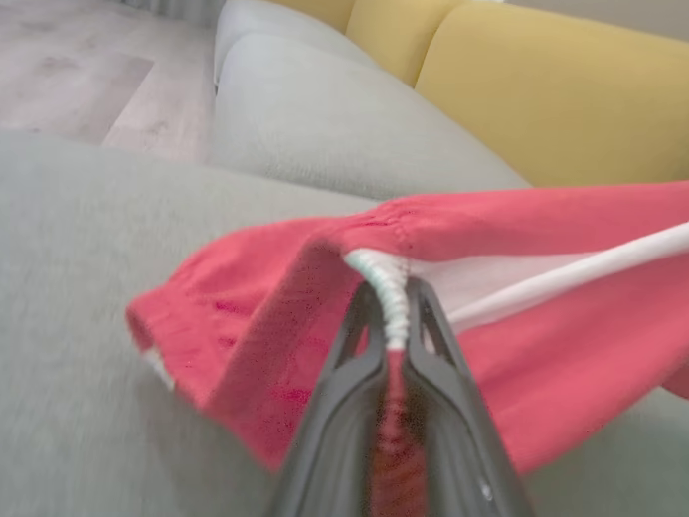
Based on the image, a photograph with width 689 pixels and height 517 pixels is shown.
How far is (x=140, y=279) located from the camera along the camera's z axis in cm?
25.9

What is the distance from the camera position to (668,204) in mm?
148

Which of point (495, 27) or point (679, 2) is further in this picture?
point (495, 27)

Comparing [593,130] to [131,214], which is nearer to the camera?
[131,214]

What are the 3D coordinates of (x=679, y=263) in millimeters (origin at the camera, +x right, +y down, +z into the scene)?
(109, 2, 147)

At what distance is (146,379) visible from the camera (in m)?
0.21

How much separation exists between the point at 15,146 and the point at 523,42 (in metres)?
1.08

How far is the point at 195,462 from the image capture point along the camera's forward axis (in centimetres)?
18.5

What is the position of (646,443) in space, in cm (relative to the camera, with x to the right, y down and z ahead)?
(17.5, 10.8, 26.5)

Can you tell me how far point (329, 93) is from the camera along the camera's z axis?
916mm

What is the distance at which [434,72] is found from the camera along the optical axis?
1.53 meters

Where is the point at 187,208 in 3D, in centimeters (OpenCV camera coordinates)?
(-10.5, -3.4, 33.7)

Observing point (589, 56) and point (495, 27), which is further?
point (495, 27)

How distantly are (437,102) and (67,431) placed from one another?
56.72 inches

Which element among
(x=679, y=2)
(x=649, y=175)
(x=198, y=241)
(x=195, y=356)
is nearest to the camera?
(x=195, y=356)

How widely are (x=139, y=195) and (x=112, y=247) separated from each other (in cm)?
7.0

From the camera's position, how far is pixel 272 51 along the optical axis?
46.87 inches

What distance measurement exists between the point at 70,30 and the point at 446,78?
5.611ft

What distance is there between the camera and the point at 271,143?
0.67 m

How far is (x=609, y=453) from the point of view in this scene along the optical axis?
0.25 meters

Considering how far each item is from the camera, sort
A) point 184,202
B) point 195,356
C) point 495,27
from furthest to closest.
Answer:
1. point 495,27
2. point 184,202
3. point 195,356

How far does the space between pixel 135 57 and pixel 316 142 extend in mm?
1806

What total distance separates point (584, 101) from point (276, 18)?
135.9 cm
